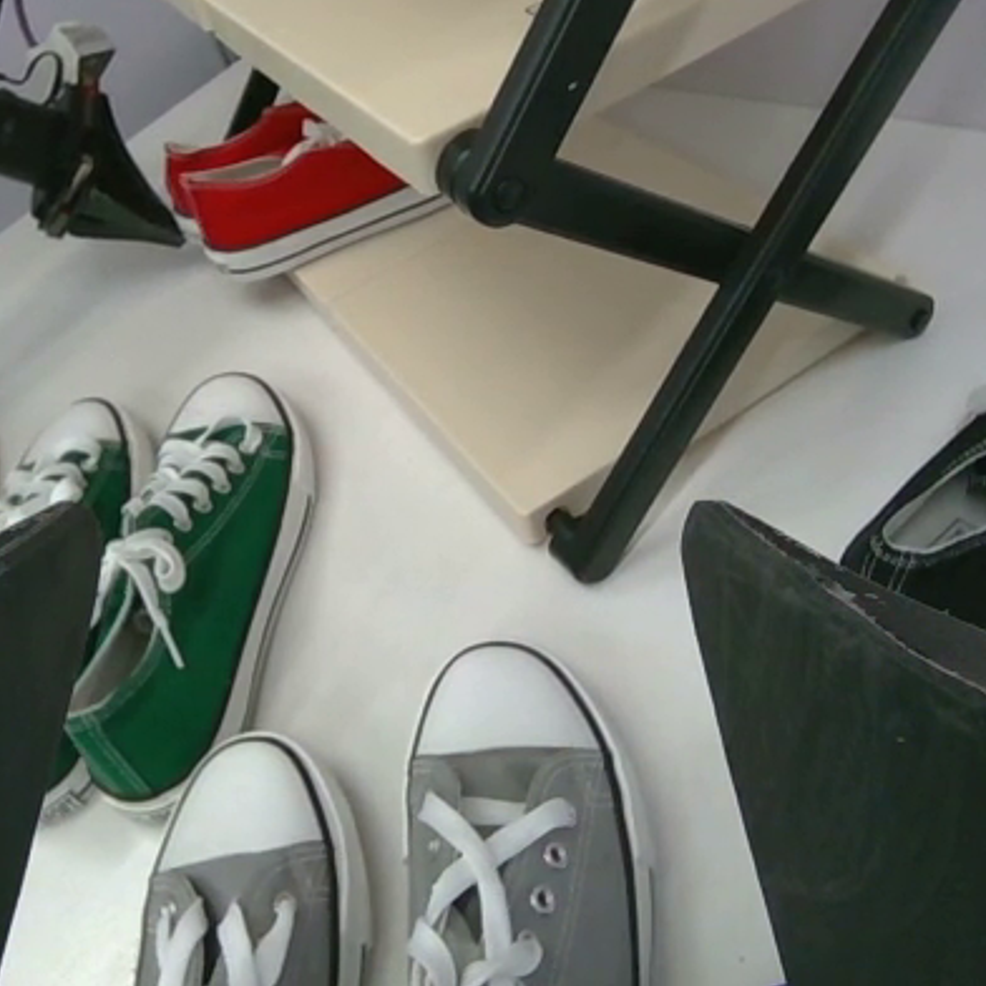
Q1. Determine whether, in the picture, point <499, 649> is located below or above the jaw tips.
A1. In the picture, point <499, 649> is below the jaw tips.

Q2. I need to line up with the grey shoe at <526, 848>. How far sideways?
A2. Roughly 4.2 cm right.

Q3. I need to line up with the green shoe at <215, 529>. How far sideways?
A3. Roughly 9.1 cm left.

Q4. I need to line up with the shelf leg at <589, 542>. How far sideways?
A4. Roughly 8.4 cm right.

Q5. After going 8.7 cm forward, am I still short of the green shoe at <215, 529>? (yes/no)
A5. yes

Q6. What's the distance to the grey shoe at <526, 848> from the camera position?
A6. 32.4 cm.

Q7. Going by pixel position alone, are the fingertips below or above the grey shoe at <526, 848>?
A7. The fingertips appear above the grey shoe at <526, 848> in the photo.

